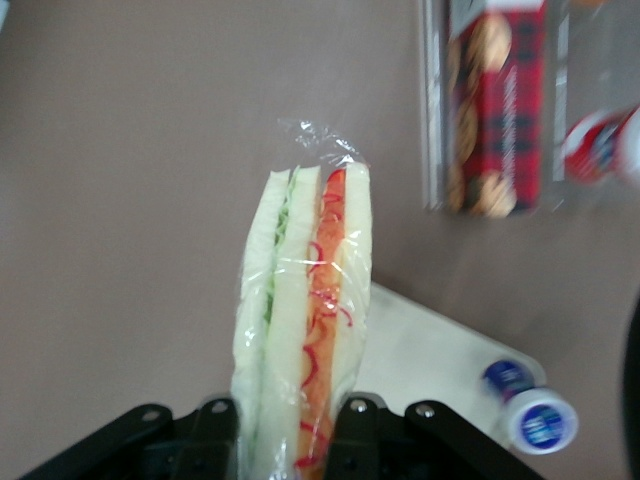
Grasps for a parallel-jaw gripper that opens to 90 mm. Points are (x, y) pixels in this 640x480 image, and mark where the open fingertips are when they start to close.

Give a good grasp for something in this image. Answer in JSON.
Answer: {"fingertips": [[491, 431], [562, 383]]}

